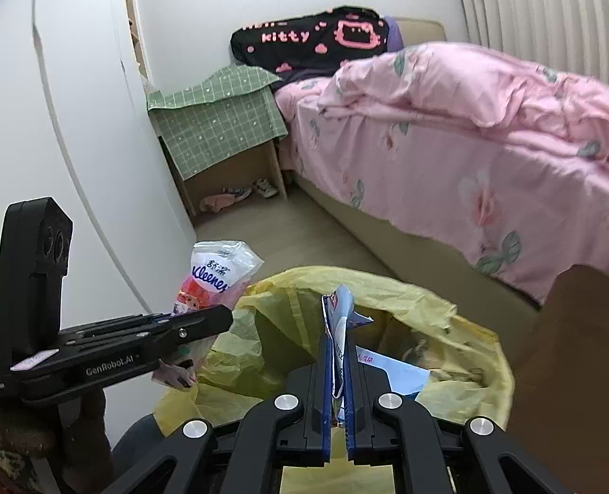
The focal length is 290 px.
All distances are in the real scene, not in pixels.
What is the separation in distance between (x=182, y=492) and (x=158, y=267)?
2.760 ft

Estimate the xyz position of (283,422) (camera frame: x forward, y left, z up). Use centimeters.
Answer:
(7.0, 0.7, -4.7)

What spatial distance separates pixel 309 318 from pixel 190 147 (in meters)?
1.366

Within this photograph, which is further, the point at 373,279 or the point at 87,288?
the point at 87,288

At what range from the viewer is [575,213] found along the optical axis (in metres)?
0.282

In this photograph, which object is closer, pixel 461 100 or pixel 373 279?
pixel 373 279

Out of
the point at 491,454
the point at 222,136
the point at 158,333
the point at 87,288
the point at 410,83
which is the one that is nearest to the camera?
the point at 491,454

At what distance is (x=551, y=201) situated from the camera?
1.052 ft

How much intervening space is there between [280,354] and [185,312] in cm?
17.5

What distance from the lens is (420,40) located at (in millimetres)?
1697

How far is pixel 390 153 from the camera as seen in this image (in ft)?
2.331

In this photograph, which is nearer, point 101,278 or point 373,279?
point 373,279

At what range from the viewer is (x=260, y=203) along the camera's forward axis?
70.47 inches

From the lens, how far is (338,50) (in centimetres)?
156.0

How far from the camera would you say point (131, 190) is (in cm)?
72.7

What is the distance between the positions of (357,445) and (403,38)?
7.661 ft

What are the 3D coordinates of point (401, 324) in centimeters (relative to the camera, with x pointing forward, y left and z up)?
(24.4, -8.6, -6.8)

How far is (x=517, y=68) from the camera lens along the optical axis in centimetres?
41.2

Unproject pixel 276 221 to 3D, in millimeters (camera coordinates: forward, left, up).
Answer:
(1546, 147, 133)

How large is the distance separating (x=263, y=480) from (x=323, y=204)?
1.388 metres

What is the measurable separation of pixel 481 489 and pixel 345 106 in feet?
3.152

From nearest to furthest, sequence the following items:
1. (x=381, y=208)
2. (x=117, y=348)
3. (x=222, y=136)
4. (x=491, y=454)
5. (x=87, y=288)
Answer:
1. (x=491, y=454)
2. (x=117, y=348)
3. (x=87, y=288)
4. (x=381, y=208)
5. (x=222, y=136)

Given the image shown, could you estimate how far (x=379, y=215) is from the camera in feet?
2.918
